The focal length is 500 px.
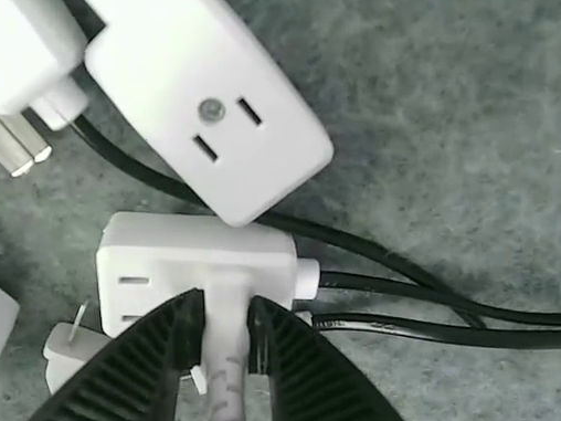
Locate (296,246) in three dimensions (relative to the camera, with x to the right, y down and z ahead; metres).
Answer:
(0.005, 0.011, 0.154)

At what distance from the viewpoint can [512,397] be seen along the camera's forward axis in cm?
17.9

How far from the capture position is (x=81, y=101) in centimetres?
12.2

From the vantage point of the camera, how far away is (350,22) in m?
0.123

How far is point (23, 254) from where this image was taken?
154 mm

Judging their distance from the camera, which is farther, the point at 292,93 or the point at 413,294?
the point at 413,294

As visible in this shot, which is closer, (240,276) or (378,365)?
(240,276)

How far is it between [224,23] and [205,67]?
0.40 inches

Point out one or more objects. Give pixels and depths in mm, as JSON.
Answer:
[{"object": "white rectangular outlet socket", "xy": [176, 74], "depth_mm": 112}]

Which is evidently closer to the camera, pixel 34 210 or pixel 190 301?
pixel 190 301

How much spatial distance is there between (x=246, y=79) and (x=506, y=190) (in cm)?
8.2

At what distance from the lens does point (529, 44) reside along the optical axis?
0.127 metres

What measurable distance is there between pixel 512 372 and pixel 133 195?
141 millimetres

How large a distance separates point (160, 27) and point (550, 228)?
0.123m

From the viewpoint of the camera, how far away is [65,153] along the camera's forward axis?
0.138 metres

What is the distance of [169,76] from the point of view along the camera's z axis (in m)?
0.112

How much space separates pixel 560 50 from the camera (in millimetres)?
128

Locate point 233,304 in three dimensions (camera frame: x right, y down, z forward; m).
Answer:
(-0.013, 0.025, 0.132)
